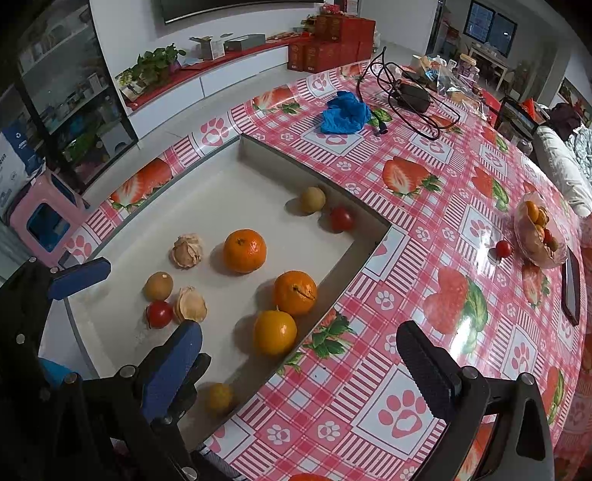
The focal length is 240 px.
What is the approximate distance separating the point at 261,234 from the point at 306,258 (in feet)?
0.166

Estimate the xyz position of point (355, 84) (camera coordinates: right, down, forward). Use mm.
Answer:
(133, -356, 437)

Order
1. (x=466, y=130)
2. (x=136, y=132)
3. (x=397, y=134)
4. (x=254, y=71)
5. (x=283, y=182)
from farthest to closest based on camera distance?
(x=254, y=71) > (x=136, y=132) > (x=466, y=130) > (x=397, y=134) > (x=283, y=182)

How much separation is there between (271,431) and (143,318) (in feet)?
0.510

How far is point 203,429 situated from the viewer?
137 millimetres

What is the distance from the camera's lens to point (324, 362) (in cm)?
17.3

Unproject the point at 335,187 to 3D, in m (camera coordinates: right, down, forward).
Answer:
(0.039, -0.053, 0.227)

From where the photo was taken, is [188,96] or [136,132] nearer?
[136,132]

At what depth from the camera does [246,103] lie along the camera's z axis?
0.306 metres

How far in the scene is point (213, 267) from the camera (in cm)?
21.1

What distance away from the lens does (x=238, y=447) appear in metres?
0.132

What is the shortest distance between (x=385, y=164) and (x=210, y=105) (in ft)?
5.065

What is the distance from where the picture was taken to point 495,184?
294mm

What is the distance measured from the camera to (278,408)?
153 mm

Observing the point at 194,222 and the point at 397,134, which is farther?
the point at 397,134

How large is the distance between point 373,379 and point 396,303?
7.3 cm

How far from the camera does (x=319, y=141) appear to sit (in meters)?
0.315

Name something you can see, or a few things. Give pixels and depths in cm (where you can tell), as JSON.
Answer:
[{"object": "blue cloth", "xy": [346, 113], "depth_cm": 34.2}, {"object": "loose tomato", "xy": [503, 249]}]
